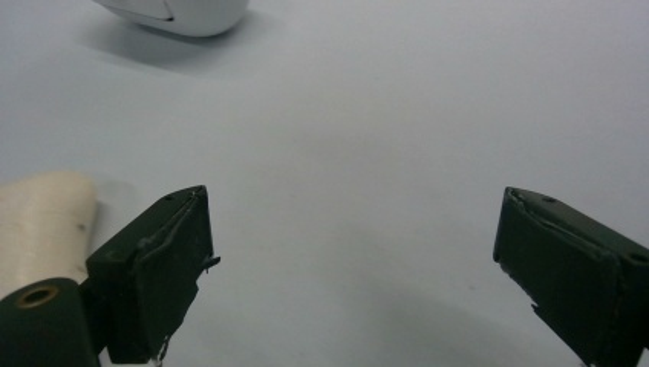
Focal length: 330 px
Q1. Is the soap at (x=39, y=230) at a shallower depth than pixel (x=545, y=74)? (Y/N)
A1. Y

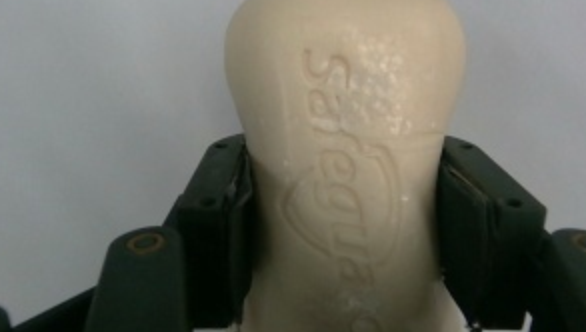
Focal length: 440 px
Q2. Is pixel (x=469, y=73) at a shallower depth than pixel (x=299, y=237)? (Y/N)
A2. N

